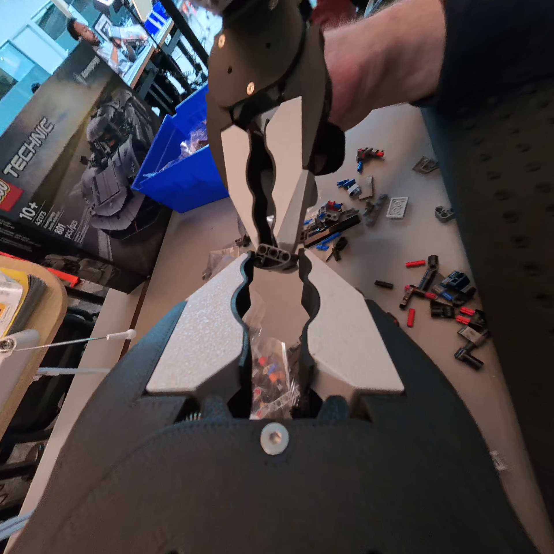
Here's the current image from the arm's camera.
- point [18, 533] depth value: 37.3 cm
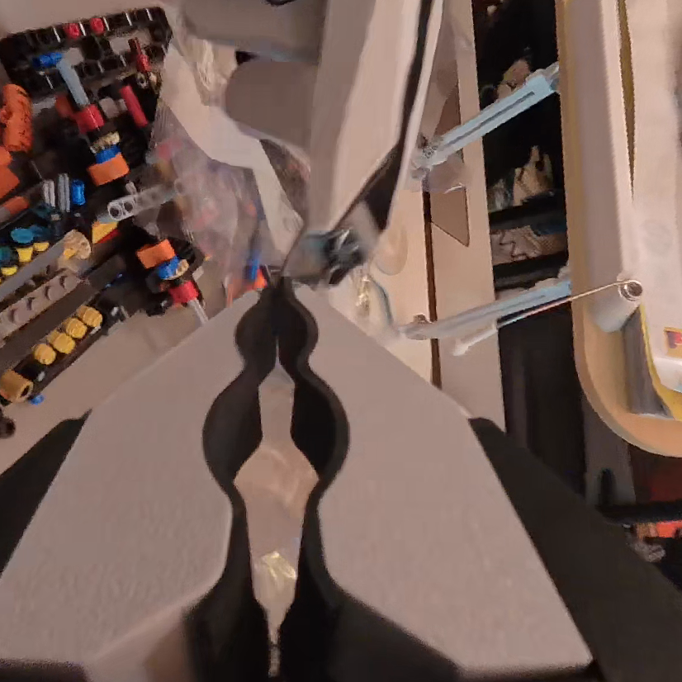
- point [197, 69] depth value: 27.9 cm
